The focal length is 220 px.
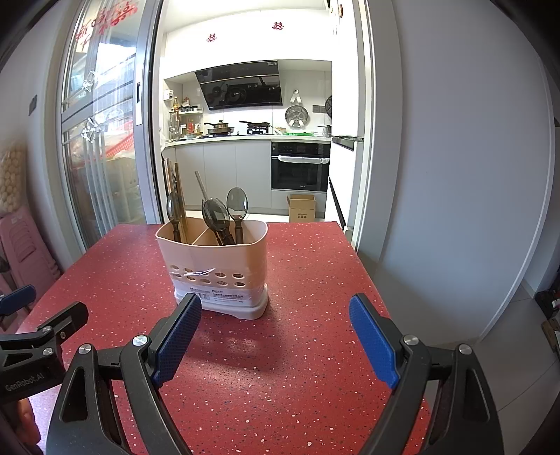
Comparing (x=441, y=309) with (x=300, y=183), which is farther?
(x=300, y=183)

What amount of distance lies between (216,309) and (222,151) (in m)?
1.899

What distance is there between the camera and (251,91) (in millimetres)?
1988

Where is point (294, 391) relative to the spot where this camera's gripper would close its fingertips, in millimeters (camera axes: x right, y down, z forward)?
(22, 141, 75)

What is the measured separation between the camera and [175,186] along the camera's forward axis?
31.3 centimetres

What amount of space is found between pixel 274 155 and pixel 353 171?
4.613ft

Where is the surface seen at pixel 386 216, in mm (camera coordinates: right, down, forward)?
(266, -53, 462)

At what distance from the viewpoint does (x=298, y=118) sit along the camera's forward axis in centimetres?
206.9

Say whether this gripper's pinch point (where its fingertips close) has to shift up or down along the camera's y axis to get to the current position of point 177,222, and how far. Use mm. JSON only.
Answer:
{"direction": "up", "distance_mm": 62}

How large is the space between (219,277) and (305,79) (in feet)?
7.902

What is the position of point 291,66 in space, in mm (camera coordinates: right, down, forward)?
(175, -1762, 1673)

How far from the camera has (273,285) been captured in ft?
1.256

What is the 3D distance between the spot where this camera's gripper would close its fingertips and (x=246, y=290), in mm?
164

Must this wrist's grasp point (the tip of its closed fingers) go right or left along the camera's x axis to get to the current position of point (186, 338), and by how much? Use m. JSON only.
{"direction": "left", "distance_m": 0.042}

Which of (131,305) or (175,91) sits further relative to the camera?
(175,91)

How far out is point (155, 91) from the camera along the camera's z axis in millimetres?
492

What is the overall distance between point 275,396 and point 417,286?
54.7cm

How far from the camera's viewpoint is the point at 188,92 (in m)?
2.039

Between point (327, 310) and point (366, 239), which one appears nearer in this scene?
point (327, 310)

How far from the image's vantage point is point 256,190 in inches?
80.29

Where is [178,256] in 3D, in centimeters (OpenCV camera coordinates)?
(-12.8, 2.3, 26.9)

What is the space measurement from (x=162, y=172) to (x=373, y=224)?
664mm

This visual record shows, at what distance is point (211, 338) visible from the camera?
273 millimetres

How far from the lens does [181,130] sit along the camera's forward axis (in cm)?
209.6

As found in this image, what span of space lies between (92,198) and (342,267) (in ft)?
3.263

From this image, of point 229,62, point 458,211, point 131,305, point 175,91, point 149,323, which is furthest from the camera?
point 175,91

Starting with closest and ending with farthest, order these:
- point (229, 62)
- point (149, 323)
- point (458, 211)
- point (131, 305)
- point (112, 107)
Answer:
point (149, 323) → point (131, 305) → point (458, 211) → point (112, 107) → point (229, 62)
